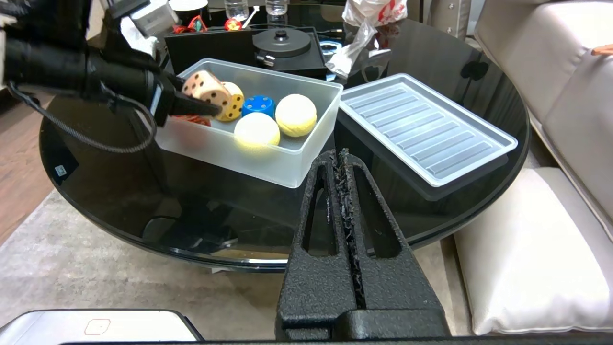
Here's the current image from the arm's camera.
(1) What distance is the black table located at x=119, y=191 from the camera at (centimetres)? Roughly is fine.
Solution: 42 cm
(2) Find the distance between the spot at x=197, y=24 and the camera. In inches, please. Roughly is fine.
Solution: 25 in
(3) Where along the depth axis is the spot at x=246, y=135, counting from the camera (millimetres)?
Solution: 406 mm
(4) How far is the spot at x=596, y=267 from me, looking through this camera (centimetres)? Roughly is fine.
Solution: 64 cm
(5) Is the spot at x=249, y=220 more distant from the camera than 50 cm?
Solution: No
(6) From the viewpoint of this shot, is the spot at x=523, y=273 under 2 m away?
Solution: Yes
